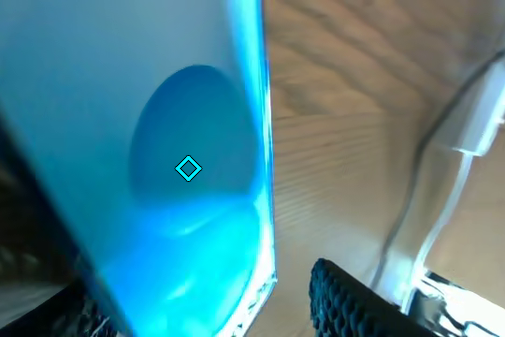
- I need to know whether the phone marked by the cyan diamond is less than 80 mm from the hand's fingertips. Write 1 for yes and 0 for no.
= 1
